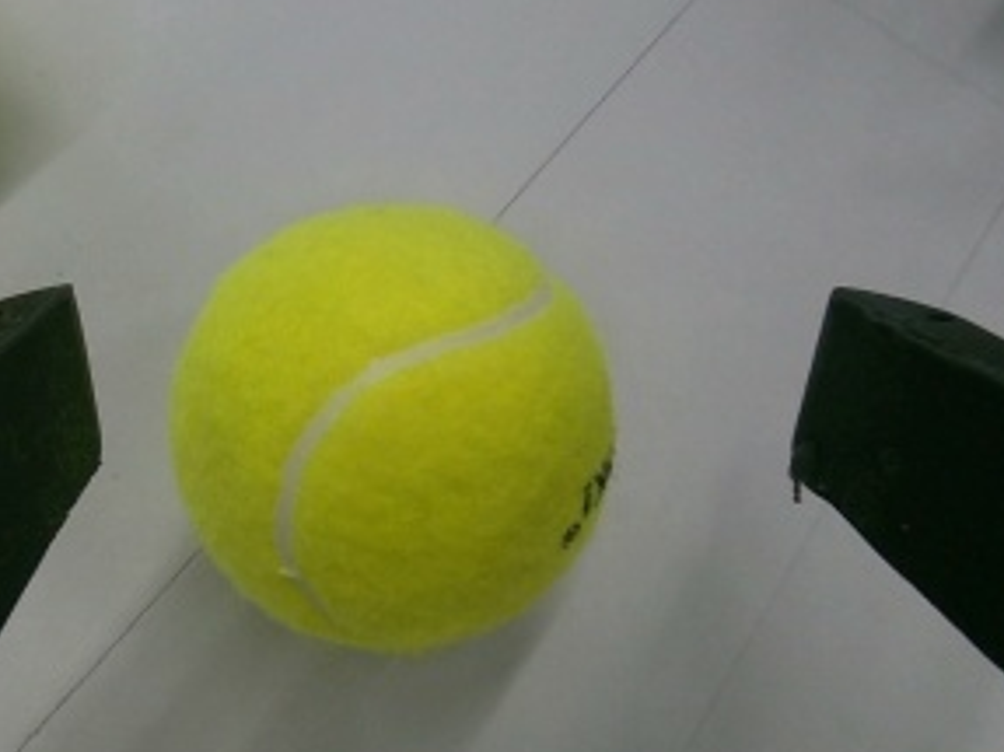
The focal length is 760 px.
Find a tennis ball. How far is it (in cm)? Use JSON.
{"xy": [397, 421], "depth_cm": 8.7}
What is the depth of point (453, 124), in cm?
17.7
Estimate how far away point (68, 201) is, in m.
0.159
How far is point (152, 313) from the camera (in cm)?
15.3
